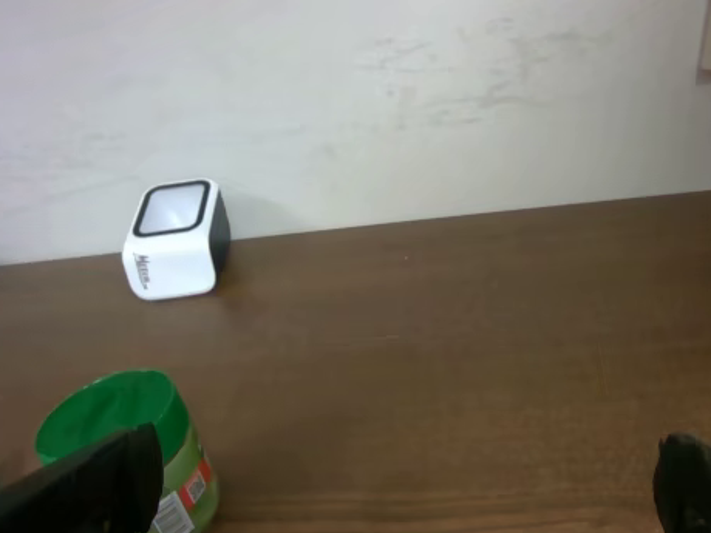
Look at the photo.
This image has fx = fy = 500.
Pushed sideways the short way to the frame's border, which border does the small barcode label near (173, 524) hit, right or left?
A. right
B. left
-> B
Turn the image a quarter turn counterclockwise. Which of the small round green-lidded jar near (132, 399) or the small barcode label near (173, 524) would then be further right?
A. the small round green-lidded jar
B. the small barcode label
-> B
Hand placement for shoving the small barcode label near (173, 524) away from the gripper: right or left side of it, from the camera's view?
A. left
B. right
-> B
